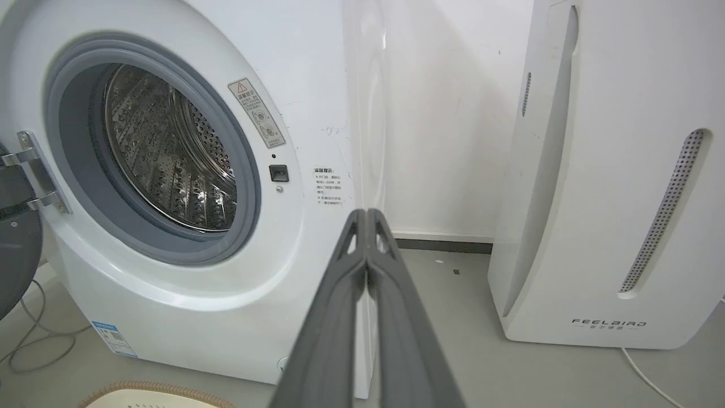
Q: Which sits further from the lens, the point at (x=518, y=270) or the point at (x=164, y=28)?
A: The point at (x=518, y=270)
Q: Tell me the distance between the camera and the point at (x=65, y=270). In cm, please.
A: 50.6 cm
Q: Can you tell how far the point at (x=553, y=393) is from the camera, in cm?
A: 53.2 cm
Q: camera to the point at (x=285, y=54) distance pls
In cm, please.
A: 26.9 cm
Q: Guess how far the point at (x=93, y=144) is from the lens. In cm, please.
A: 45.2 cm
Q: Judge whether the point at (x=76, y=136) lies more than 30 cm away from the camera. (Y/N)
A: Y
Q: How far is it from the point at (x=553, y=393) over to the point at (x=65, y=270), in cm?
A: 97.6 cm
